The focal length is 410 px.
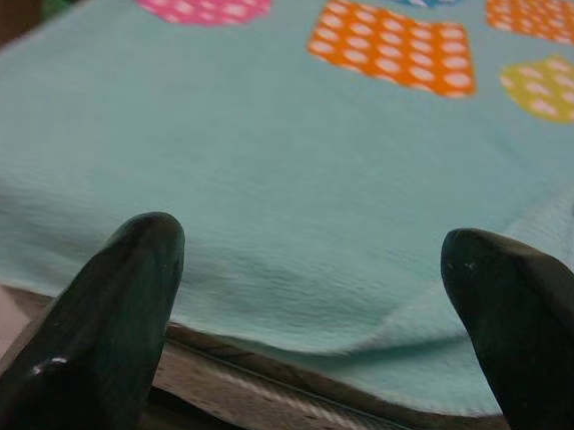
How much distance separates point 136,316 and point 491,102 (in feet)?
1.033

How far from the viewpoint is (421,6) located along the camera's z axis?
1.355ft

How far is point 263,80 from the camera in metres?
0.281

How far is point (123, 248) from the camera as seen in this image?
77 millimetres

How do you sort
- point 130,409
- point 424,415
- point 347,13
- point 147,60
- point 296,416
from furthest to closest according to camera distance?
point 347,13
point 147,60
point 296,416
point 424,415
point 130,409

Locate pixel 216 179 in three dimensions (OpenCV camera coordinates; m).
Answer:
(-0.037, -0.018, 0.212)

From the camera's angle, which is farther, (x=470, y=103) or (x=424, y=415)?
(x=470, y=103)

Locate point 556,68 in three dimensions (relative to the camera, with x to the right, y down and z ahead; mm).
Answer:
(243, -132, 361)

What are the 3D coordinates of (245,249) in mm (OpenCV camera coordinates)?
(-19, 16, 187)

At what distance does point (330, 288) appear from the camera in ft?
0.588

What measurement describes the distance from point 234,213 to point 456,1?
0.393 m

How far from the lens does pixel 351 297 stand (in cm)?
17.8

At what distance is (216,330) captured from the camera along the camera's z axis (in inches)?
7.08

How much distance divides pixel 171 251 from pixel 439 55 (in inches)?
13.04

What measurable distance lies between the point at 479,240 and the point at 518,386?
30mm

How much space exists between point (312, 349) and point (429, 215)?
0.320ft

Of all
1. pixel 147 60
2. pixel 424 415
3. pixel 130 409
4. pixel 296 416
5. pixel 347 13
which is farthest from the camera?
pixel 347 13

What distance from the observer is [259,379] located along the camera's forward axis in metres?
0.212

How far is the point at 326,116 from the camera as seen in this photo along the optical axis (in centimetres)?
26.3

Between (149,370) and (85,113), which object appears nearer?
(149,370)

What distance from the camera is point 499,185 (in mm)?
239

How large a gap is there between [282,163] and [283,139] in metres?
0.022

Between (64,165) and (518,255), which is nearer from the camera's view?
(518,255)
